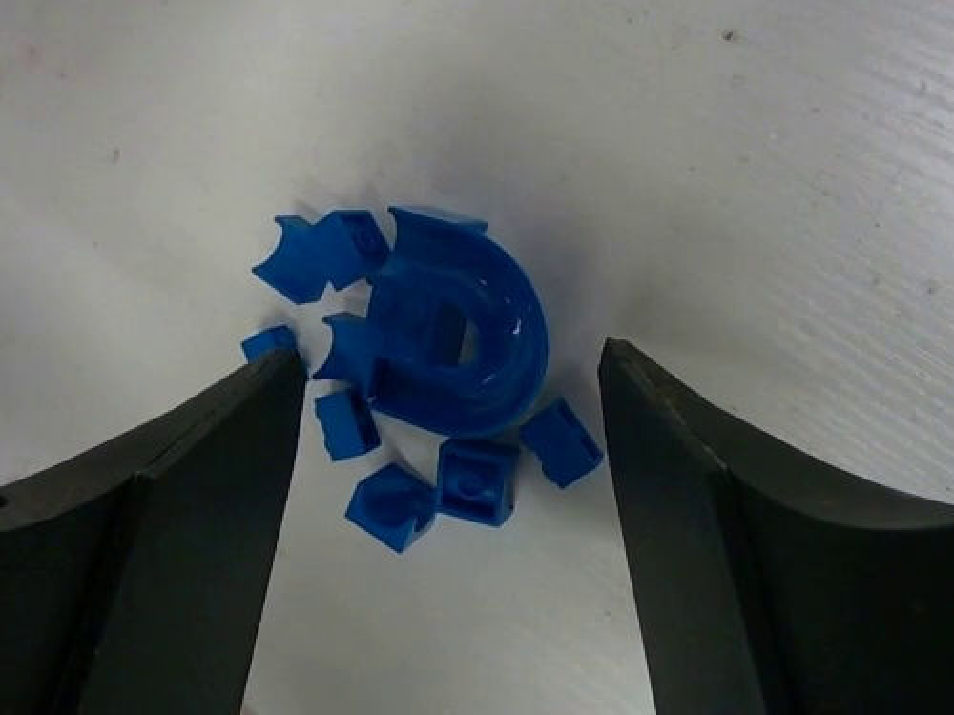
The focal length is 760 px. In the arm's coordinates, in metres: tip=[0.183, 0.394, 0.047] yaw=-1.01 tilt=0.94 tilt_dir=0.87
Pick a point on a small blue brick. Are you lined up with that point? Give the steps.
Small blue brick: pixel (556, 437)
Going straight down, the gripper lands at: (473, 353)
Offset right in the picture ≈ 0.016 m
Offset up in the picture ≈ -0.017 m
Picture right, in the arm's axes = (cos(yaw), sin(yaw)) = (cos(-1.01), sin(-1.01)) = (0.532, -0.847)
Picture up, in the arm's axes = (-sin(yaw), cos(yaw)) = (0.847, 0.532)
Move = offset right · picture right + offset up · picture up = 0.016 · (0.532, -0.847) + (-0.017) · (0.847, 0.532) = (-0.006, -0.023) m
Goal = tip + move = (0.183, 0.394) + (-0.006, -0.023) = (0.177, 0.371) m
Distance to move = √((-0.006)² + (-0.023)²) = 0.024 m
Lined up (within 0.02 m)? 0.024 ≥ 0.02, so no
